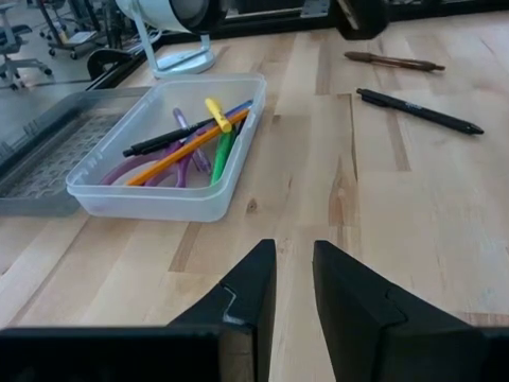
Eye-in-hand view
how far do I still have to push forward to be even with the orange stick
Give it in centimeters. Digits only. 19.1
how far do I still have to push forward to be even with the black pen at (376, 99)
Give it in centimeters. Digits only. 29.2
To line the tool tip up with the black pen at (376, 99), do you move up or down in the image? up
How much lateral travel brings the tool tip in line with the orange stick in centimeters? left by 9.1
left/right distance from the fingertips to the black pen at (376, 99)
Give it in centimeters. right by 11.4
